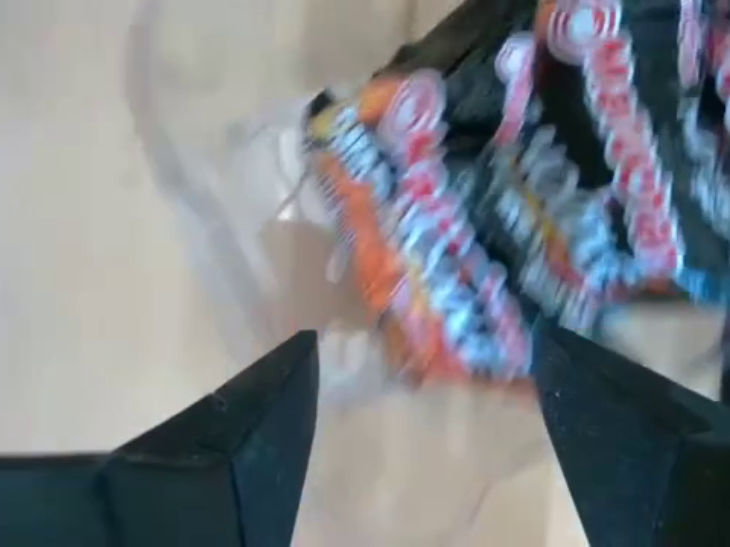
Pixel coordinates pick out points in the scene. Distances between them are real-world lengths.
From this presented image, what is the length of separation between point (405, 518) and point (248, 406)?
198 millimetres

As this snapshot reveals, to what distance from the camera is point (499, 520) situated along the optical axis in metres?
0.246

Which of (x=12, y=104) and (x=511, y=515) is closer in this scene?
(x=12, y=104)

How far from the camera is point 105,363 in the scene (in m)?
0.214

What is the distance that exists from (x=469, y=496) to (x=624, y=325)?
0.385 ft

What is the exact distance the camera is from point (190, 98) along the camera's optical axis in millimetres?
214

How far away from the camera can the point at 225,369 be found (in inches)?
8.75

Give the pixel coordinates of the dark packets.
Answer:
(525, 215)

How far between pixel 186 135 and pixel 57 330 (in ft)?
0.326

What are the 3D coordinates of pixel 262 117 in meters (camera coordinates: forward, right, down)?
(0.219, -0.045, -0.069)

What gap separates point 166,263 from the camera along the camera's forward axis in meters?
0.216

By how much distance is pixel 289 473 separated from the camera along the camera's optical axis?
0.082 meters

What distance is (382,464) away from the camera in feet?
0.773

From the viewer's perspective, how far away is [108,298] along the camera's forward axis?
0.699 ft

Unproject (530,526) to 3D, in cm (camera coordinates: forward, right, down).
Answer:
(24.9, 8.4, 12.9)

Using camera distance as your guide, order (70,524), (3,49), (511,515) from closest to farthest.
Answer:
(70,524), (3,49), (511,515)

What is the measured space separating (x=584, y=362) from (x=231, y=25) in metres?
0.203
